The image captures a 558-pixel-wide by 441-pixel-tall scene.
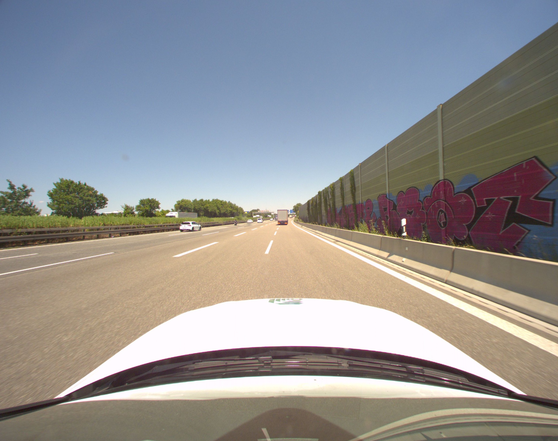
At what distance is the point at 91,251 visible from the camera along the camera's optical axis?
11.2 meters

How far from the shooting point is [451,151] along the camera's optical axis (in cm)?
723

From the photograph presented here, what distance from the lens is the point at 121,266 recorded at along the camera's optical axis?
732cm

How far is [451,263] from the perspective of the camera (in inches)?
194

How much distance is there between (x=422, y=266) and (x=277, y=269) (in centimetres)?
411

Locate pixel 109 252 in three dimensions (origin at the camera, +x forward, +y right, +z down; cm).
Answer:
(1093, -906, 170)

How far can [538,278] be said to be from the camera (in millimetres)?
3291

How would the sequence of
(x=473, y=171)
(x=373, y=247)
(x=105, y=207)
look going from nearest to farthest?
(x=473, y=171) < (x=373, y=247) < (x=105, y=207)

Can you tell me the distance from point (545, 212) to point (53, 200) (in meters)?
59.3

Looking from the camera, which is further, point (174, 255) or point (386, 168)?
point (386, 168)

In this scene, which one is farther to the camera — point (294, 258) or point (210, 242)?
point (210, 242)

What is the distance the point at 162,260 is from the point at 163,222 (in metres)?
25.4

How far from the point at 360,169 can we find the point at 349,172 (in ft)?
8.04

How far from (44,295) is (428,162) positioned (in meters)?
12.2

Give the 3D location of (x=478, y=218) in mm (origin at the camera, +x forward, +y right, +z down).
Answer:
(6264, 5855, -9)

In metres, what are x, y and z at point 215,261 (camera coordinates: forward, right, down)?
(7.90, -2.54, 1.58)

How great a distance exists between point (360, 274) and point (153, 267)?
6.65 meters

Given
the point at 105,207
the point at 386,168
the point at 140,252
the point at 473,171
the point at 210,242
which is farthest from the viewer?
the point at 105,207

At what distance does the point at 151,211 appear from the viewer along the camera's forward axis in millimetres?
62020

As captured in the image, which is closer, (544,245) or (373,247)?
(544,245)

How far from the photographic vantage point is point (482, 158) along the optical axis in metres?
6.11

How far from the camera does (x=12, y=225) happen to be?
13017 millimetres

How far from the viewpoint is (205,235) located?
22.4 m
